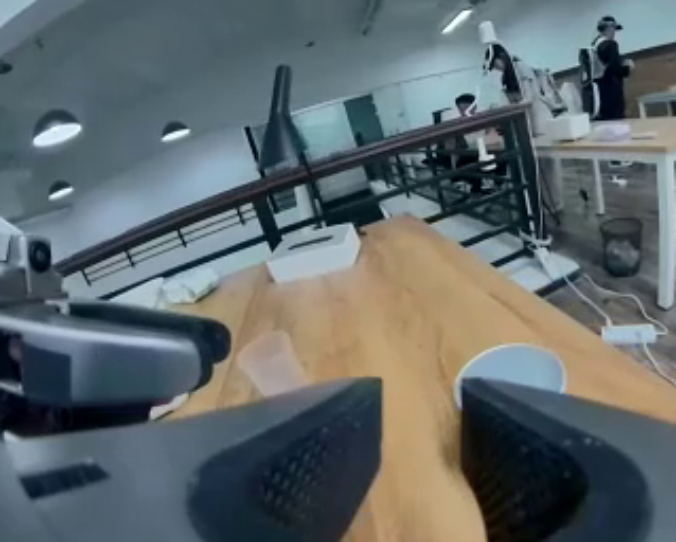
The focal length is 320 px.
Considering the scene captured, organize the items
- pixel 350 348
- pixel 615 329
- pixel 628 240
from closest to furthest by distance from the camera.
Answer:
pixel 350 348 < pixel 615 329 < pixel 628 240

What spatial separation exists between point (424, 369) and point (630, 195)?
115.74 inches

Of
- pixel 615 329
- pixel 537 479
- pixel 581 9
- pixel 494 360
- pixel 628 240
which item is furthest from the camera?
pixel 581 9

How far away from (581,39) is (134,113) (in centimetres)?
754.6

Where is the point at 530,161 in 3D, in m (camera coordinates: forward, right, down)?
(1.330, 0.947, -0.533)

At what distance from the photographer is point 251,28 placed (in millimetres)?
4101

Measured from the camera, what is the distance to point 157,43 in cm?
372.2

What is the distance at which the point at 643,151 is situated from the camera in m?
0.804

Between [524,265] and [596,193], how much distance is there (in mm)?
1094

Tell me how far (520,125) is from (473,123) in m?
0.270

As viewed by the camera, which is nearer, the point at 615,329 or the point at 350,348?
the point at 350,348

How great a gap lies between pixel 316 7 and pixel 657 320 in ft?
17.977

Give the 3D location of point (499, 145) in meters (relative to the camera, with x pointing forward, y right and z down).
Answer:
(1.421, 0.819, -0.648)

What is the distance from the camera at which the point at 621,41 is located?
250.8 centimetres

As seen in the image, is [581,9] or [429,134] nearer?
[429,134]

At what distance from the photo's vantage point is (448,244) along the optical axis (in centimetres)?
65.7

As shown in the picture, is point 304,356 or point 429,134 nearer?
point 304,356

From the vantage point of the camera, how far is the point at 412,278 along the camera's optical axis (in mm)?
580

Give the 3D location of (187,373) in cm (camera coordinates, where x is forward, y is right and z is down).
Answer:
(13.1, -6.2, 4.2)

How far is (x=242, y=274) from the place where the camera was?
3.243 ft

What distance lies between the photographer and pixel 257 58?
16.439 ft

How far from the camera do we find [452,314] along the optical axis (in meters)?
0.436

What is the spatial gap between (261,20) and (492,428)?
5.517 metres
